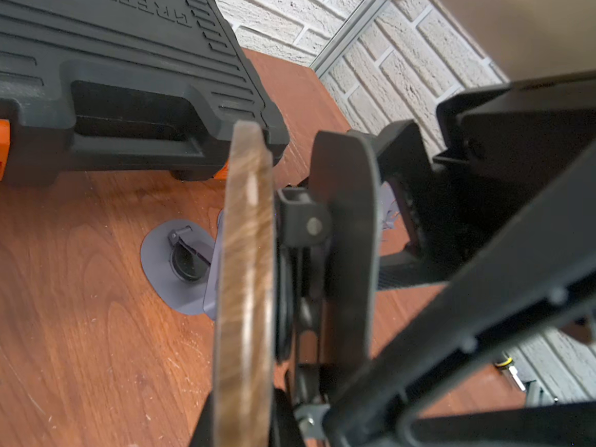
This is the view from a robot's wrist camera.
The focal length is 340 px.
* **nearer to lens (pixel x=428, y=18 / pixel x=161, y=20):** Pixel x=161, y=20.
* **depth at pixel x=129, y=367:** 22.7 centimetres.
* **pixel x=17, y=306 camera range:** 19.6 centimetres.
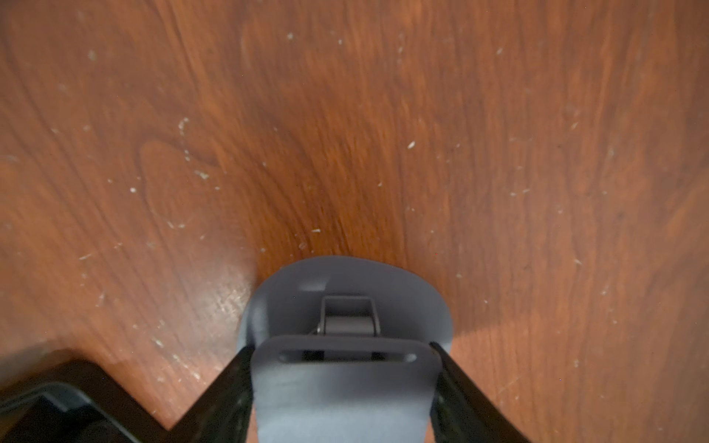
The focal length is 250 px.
* **depth at pixel x=192, y=34:** 6.2 centimetres.
* **pixel x=51, y=428 camera range:** 8.4 centimetres.
